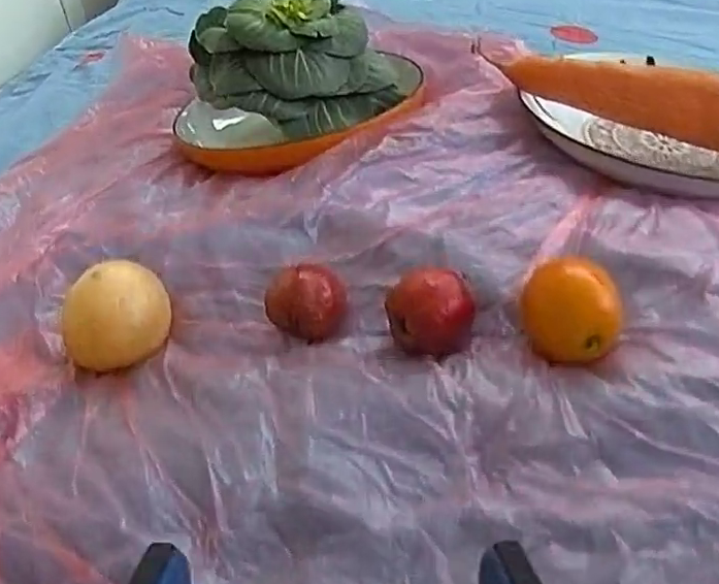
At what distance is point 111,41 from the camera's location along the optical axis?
0.714m

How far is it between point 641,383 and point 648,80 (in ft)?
0.670

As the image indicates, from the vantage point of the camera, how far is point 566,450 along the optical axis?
200 millimetres

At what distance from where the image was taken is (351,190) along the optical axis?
1.060 feet

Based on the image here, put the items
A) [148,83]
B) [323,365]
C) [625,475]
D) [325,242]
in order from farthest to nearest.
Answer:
1. [148,83]
2. [325,242]
3. [323,365]
4. [625,475]

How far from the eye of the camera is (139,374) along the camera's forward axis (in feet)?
0.876

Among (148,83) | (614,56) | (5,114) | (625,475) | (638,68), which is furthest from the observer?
(5,114)

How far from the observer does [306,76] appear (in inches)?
14.80

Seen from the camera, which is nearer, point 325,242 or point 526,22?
point 325,242

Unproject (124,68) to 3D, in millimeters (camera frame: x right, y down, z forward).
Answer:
(-206, -207, 520)

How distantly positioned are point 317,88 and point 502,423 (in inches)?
9.79

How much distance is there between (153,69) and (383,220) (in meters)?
0.322

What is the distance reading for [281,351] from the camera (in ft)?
0.856

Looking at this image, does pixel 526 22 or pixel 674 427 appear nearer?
pixel 674 427

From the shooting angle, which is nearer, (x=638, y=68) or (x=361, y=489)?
(x=361, y=489)

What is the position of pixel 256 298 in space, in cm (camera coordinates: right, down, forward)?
(-4.7, 0.3, 28.9)

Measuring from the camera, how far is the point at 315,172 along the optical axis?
1.112 feet

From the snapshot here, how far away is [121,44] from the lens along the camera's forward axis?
1.714 ft

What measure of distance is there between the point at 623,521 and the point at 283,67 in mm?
313

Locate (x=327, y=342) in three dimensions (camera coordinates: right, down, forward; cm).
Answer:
(-1.3, 2.1, 26.2)

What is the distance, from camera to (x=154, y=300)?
10.77 inches

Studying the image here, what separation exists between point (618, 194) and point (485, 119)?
0.098 meters

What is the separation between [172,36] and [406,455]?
0.627 m
